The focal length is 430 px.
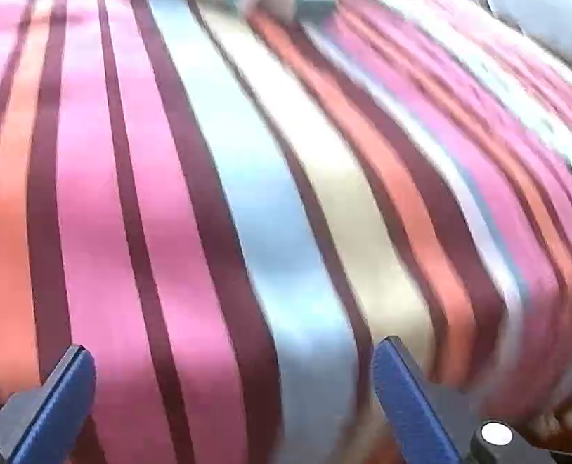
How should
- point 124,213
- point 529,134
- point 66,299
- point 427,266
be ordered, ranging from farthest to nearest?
point 529,134, point 427,266, point 124,213, point 66,299

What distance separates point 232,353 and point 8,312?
0.258 ft

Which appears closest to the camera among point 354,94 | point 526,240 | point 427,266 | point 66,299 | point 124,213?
point 66,299

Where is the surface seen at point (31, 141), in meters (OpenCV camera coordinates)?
(-0.113, -0.042, 0.168)

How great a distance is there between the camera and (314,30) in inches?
12.88

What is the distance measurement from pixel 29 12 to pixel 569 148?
0.455 metres

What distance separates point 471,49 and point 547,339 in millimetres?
331

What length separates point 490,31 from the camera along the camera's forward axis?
53.1cm

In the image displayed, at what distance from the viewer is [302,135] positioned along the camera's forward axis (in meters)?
0.209

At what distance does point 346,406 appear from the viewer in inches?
6.40

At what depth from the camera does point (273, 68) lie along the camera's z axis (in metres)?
0.257

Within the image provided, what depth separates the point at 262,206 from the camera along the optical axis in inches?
6.87

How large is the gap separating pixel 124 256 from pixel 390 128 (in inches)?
6.33

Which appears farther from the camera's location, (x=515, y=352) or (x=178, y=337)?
(x=515, y=352)

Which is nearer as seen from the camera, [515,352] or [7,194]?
[7,194]

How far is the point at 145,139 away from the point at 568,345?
274 millimetres

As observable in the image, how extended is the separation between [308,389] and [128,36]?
245 mm

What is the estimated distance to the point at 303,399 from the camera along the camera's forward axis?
15.1 cm

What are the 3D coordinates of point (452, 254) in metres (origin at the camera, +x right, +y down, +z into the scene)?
(0.077, 0.010, 0.188)

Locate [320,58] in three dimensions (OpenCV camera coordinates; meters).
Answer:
(0.026, -0.121, 0.286)

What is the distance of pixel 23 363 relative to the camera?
116mm

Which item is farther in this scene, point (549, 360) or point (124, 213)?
point (549, 360)

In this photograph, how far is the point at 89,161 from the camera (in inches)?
6.60
